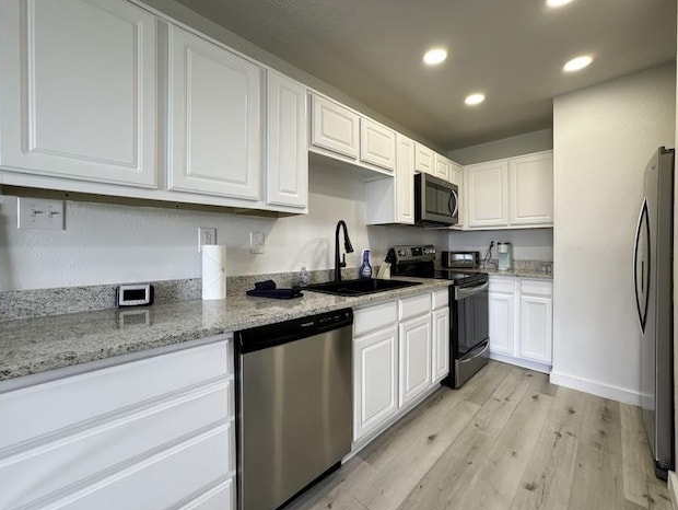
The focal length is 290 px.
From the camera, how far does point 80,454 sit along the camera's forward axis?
77 cm

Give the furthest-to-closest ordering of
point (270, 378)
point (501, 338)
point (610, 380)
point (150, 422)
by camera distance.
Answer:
point (501, 338)
point (610, 380)
point (270, 378)
point (150, 422)

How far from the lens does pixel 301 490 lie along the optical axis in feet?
4.53

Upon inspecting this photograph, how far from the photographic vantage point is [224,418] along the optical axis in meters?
1.05

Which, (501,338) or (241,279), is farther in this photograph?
(501,338)

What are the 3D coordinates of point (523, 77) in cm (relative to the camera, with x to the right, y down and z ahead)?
(142, -137, 219)

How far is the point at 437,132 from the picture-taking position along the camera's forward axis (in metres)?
3.31

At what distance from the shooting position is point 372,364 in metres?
1.67

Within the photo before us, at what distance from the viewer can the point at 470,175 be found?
339 centimetres

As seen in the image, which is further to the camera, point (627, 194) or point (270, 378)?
point (627, 194)

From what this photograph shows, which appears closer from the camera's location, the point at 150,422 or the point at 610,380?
the point at 150,422

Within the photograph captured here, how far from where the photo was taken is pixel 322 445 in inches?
54.9

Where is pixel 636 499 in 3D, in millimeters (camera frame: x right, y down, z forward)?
(1403, 1149, 1348)

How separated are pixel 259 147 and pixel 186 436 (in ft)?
4.18

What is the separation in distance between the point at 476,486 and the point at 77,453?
5.43ft

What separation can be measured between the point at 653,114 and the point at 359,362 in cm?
276

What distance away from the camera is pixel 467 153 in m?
3.76

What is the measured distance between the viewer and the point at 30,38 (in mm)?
913

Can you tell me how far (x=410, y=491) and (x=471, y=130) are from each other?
334 cm

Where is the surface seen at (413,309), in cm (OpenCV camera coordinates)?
(52, 38, 200)

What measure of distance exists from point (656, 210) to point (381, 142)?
5.41 feet

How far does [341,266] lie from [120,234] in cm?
141

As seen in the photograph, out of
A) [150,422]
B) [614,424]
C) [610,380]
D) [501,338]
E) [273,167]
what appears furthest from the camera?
[501,338]
